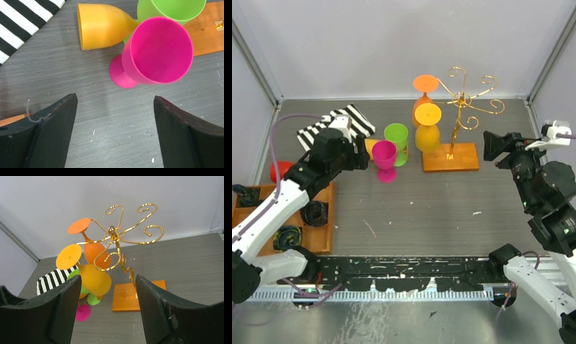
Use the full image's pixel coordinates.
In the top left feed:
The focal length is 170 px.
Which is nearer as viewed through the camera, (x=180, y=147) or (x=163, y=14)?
(x=180, y=147)

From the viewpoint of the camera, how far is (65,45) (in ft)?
1.12

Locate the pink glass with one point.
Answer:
(158,50)

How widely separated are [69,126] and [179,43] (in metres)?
0.18

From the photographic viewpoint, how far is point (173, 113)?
0.10m

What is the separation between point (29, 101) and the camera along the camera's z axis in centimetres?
32.2

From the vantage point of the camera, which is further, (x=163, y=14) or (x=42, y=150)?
(x=163, y=14)

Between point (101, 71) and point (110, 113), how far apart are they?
89 millimetres

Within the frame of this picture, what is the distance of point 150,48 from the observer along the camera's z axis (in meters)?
0.27

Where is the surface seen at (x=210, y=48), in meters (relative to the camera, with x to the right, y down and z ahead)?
(0.226, -0.082, 0.379)

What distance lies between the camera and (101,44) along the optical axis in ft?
1.01

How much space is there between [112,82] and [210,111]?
0.24m

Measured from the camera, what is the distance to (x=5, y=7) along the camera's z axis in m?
0.32

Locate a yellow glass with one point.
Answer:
[102, 25]

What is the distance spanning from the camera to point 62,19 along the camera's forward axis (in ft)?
1.14

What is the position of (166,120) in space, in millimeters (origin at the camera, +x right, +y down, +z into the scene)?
(36, 25, 113)

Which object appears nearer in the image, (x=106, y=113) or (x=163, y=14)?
(x=163, y=14)

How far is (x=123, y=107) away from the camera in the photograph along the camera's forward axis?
1.158ft

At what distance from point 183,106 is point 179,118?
0.31 m
